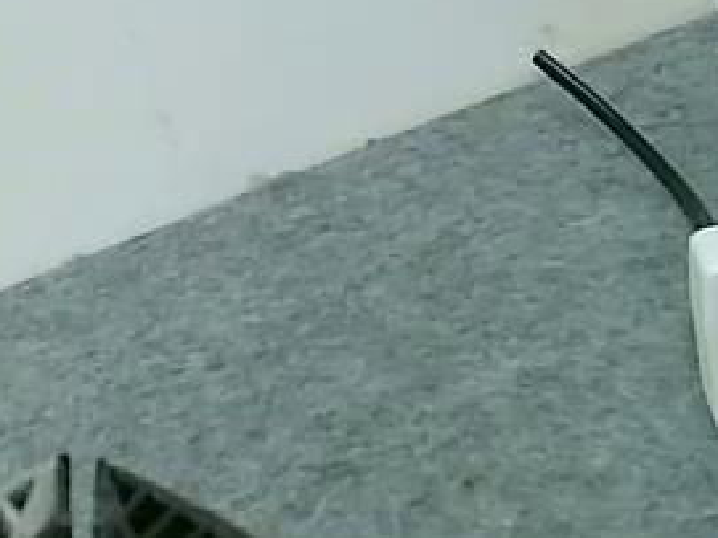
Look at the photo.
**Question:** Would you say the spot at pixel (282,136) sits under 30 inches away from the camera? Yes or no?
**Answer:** Yes

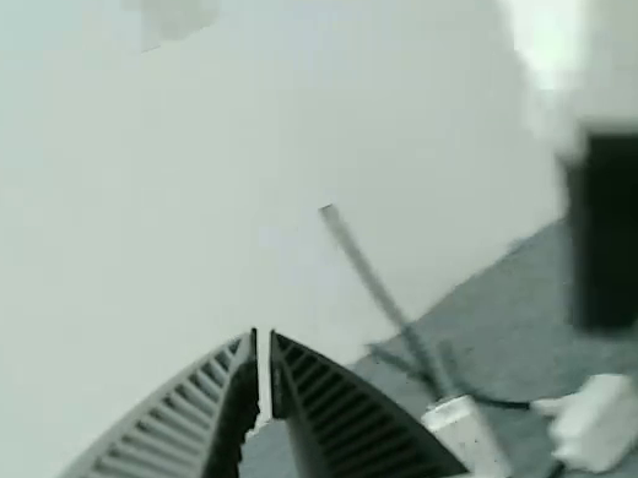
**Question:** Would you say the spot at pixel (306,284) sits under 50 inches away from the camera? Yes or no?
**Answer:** Yes

